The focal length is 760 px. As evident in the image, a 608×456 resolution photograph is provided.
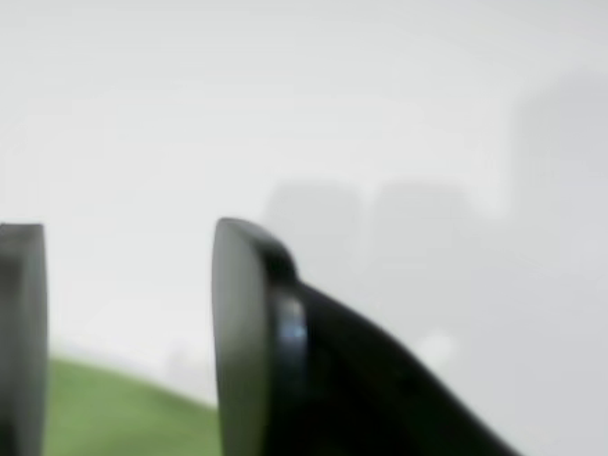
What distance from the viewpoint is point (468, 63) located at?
248mm

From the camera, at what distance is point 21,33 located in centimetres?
25.6

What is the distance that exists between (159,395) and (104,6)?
133 millimetres

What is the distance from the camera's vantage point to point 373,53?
0.250 meters

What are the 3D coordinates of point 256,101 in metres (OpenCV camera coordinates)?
(-0.016, -0.039, 0.247)

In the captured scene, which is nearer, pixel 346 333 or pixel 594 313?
pixel 346 333

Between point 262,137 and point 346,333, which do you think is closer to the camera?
point 346,333

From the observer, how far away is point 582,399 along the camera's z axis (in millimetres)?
221

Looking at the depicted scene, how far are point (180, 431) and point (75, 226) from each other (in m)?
0.074

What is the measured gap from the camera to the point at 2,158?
24.5 cm

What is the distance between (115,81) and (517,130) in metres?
0.123

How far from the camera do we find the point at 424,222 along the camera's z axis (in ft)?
0.772

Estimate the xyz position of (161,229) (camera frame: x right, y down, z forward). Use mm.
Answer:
(-45, 0, 237)

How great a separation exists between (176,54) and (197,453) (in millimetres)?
128

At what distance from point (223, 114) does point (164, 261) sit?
5.0 cm

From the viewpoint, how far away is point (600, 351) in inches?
8.84

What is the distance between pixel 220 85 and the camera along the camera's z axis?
0.249m

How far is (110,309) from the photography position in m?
0.231

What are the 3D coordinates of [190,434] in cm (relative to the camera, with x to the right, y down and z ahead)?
(-3.4, 6.1, 22.1)

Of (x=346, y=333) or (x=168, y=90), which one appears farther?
(x=168, y=90)

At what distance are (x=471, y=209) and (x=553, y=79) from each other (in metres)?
0.044
